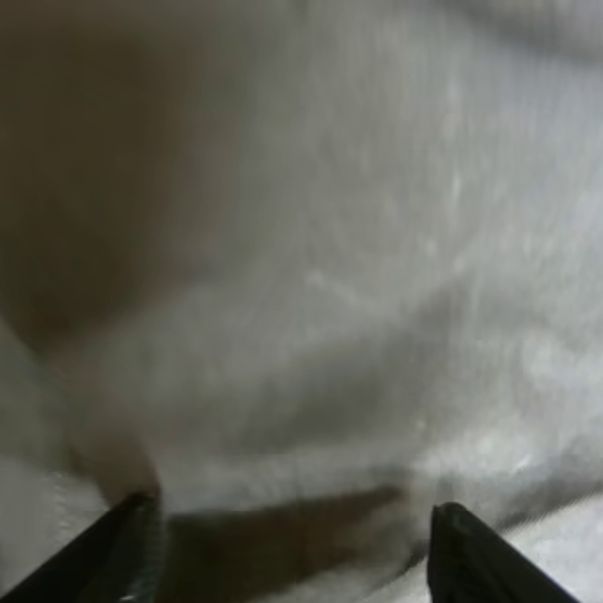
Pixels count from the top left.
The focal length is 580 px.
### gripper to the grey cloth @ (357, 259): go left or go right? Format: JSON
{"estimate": "right"}

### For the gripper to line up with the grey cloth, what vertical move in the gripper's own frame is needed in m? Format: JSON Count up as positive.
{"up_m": 0.038}

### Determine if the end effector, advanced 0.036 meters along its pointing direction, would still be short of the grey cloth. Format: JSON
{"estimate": false}

